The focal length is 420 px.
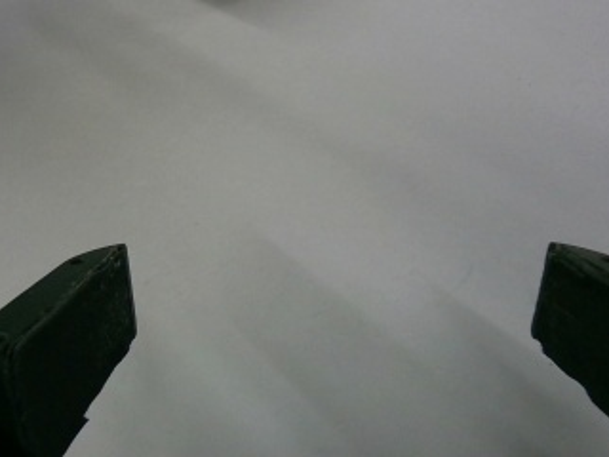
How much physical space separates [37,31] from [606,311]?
296mm

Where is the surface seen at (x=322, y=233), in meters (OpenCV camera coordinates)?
(0.006, 0.002, 0.144)

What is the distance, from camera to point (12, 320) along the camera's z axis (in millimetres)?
61

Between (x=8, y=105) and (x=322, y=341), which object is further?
(x=8, y=105)

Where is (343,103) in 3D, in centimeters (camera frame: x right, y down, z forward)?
(1.6, -5.2, 17.3)

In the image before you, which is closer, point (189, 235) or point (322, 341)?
point (322, 341)

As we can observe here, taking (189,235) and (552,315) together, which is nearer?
(552,315)

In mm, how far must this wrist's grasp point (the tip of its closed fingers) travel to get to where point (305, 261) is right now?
28

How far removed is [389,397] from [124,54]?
0.205 meters

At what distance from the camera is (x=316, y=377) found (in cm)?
12.0

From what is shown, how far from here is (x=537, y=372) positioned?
11.3 centimetres

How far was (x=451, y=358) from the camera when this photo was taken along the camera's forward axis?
0.118 meters

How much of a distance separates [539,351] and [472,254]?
0.033 meters

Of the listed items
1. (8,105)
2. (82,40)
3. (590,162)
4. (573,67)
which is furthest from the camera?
(82,40)

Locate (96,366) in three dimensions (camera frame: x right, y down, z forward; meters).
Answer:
(-0.038, 0.025, 0.074)

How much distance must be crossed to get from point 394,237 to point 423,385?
0.047 meters

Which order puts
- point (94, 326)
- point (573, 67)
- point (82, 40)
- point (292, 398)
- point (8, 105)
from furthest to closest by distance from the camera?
point (82, 40)
point (8, 105)
point (573, 67)
point (292, 398)
point (94, 326)

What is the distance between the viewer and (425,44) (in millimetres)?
184

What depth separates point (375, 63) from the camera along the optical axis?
0.598 ft

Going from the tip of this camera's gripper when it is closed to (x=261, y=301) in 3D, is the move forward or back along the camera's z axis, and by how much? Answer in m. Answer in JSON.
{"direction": "forward", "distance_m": 0.022}

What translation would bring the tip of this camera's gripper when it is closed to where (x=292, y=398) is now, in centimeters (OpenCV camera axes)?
(-1.0, 4.2, 0.6)

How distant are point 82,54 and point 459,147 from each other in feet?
0.651

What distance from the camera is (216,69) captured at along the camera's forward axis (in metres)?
0.195

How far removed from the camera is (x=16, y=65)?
0.731 feet

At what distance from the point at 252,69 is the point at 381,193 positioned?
9.1cm

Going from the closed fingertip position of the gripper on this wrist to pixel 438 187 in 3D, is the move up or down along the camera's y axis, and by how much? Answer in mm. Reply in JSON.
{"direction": "up", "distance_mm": 21}

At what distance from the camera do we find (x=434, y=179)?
0.149m
